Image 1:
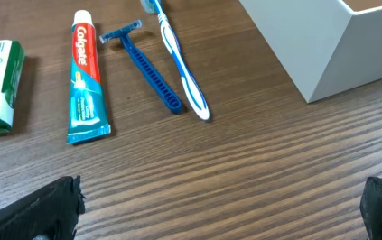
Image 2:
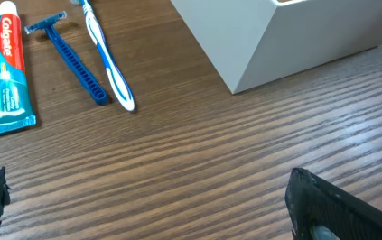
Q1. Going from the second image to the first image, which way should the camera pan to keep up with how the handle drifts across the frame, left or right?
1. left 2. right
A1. 2.

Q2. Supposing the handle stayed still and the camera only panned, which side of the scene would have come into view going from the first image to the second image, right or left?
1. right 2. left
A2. 1.

